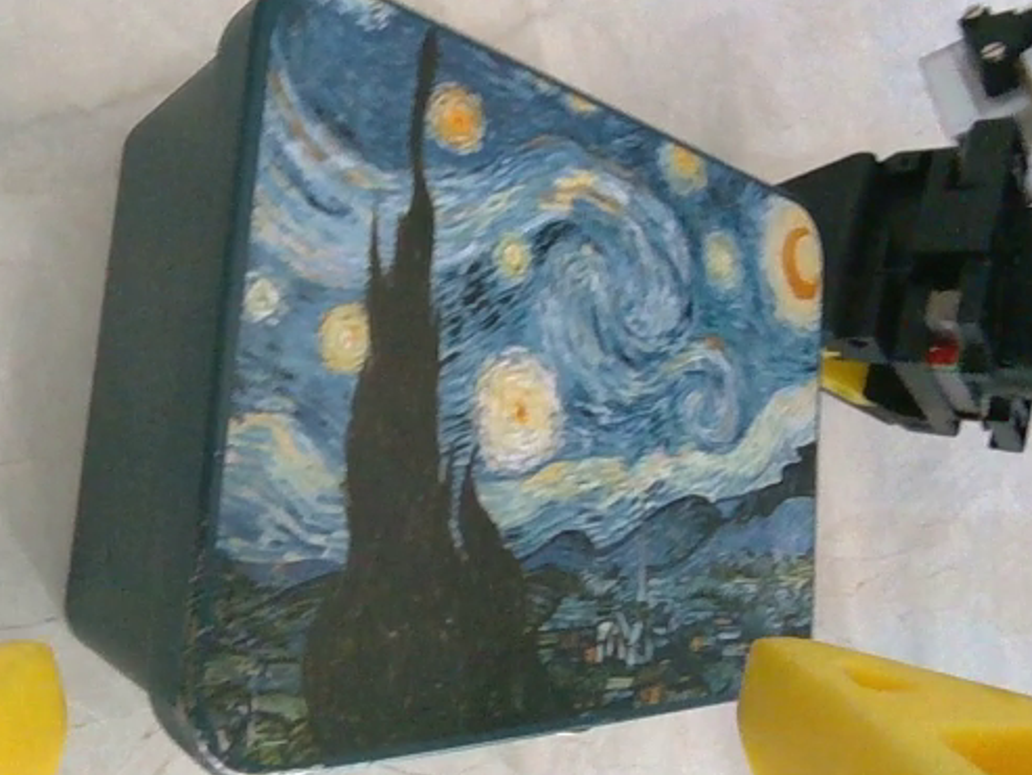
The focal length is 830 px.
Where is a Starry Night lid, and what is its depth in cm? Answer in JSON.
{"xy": [511, 497], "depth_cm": 15.3}
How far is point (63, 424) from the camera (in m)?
0.18
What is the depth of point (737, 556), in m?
0.20
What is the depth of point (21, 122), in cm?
17.6
